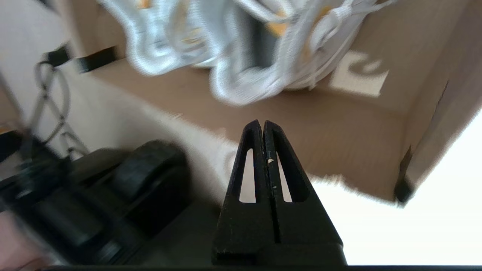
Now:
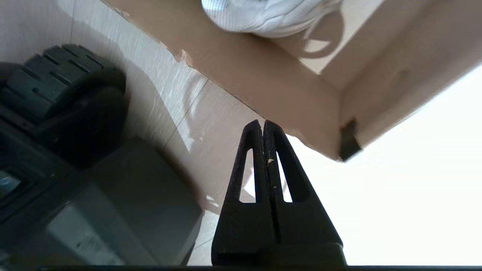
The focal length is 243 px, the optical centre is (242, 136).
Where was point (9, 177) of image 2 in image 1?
[113, 246]
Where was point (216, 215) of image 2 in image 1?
hidden
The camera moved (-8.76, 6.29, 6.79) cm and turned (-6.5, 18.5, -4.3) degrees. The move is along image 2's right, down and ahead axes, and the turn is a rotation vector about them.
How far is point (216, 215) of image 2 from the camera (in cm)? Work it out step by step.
Match in image 1: hidden, so can't triangulate
Estimated depth ≈ 46.7 cm
